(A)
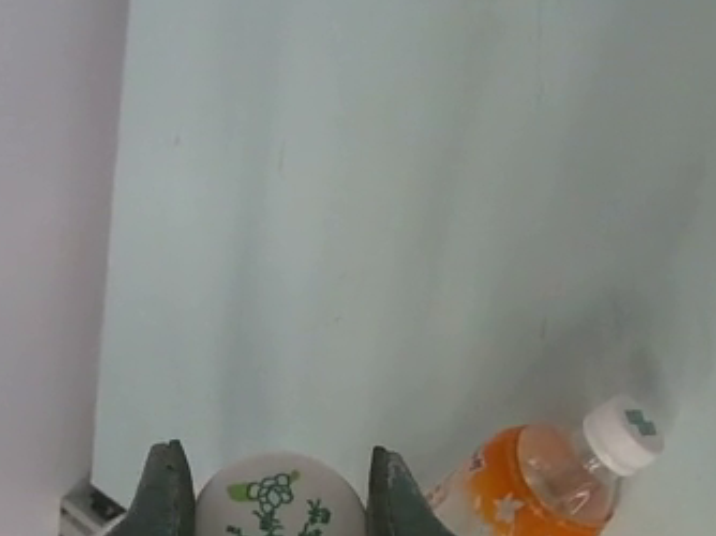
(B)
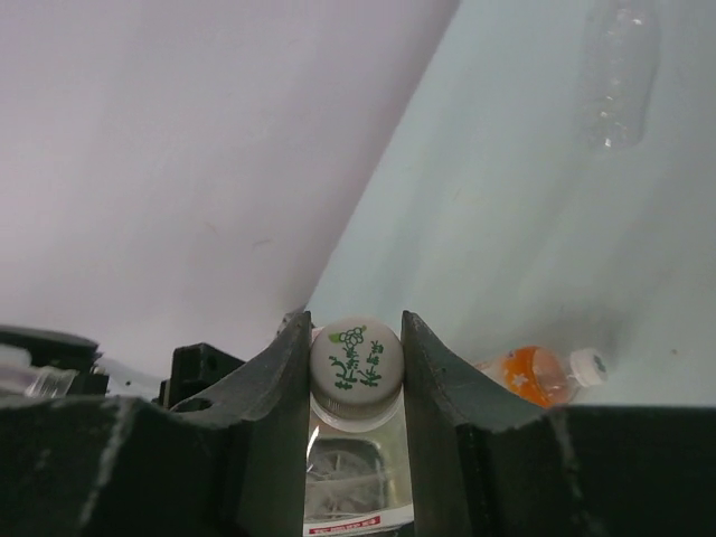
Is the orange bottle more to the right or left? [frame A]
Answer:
right
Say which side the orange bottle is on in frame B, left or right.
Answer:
right
